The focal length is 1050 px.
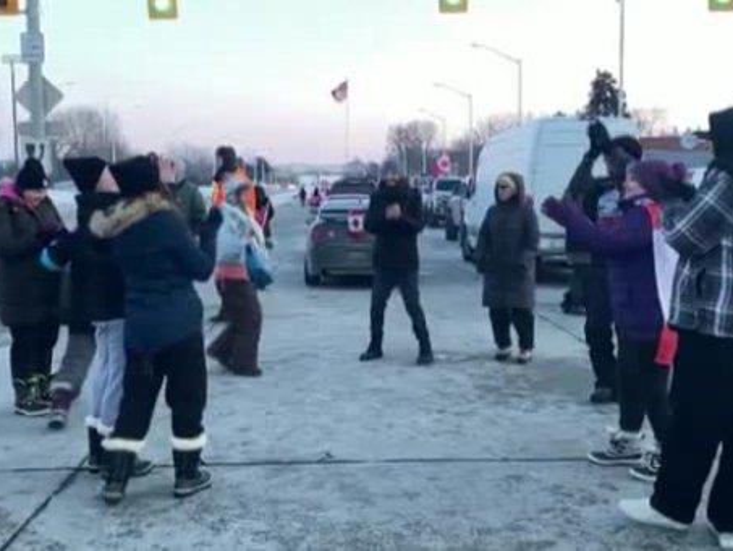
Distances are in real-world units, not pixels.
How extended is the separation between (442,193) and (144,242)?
3322 centimetres

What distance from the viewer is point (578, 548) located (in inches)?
194

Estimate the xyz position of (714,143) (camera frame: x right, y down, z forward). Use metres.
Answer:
(1.60, -0.61, 4.83)

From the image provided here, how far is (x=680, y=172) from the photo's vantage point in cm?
534

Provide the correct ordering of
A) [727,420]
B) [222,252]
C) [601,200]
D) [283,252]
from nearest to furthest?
[727,420], [601,200], [222,252], [283,252]

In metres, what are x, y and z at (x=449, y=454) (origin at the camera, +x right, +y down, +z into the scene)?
(0.51, 1.11, 6.53)

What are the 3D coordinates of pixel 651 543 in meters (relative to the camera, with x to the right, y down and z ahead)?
(1.34, 1.26, 4.96)

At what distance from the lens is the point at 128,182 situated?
543 cm

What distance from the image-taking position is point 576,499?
562 centimetres

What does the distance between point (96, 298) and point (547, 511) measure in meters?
2.74

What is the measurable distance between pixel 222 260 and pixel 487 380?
2.56 metres

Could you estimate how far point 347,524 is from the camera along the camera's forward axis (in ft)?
17.3

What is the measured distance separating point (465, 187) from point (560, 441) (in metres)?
20.9

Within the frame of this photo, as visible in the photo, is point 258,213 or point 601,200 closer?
point 601,200

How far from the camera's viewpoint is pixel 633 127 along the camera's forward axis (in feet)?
54.8

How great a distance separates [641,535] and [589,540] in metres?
0.26

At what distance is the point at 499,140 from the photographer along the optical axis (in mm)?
20283

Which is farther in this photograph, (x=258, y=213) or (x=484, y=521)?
(x=258, y=213)

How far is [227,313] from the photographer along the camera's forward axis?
30.6 feet

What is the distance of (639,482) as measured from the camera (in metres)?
5.94

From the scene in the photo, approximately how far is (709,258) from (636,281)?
3.70 ft

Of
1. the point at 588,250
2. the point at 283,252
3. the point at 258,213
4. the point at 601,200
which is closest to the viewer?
the point at 588,250

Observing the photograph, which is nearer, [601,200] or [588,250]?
[588,250]
